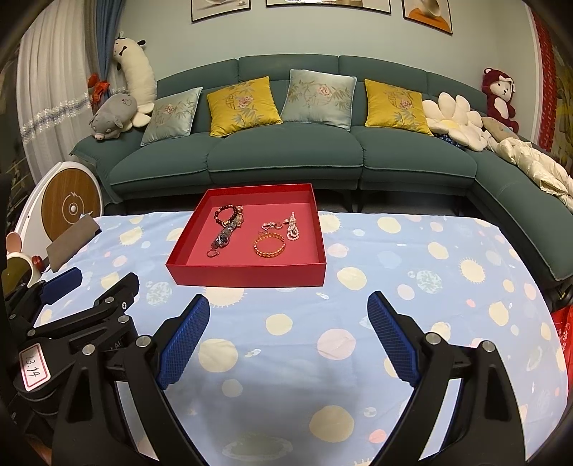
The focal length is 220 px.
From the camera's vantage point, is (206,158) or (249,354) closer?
(249,354)

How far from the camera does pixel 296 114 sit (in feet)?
3.795

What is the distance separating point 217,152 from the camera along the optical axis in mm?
938

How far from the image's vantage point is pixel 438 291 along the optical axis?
0.285 metres

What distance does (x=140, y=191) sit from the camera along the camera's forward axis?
1052 millimetres

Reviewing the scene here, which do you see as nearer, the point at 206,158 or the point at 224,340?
the point at 224,340

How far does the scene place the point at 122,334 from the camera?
7.7 cm

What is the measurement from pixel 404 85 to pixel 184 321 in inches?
68.58

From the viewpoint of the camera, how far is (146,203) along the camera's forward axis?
1348 mm

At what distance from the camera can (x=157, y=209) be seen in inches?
49.86

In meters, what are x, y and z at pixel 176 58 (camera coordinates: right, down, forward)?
(-0.891, -1.407, 1.197)

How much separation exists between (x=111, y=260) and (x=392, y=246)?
58.5cm

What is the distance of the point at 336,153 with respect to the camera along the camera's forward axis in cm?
88.8

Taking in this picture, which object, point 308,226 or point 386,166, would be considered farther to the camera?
point 386,166

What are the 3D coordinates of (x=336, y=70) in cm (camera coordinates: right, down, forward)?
(34.1, -111.1, 118.8)

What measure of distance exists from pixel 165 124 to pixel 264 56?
2.703ft

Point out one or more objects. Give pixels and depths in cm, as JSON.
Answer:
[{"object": "watch", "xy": [225, 238], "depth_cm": 40.4}]

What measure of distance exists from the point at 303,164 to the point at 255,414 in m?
0.877
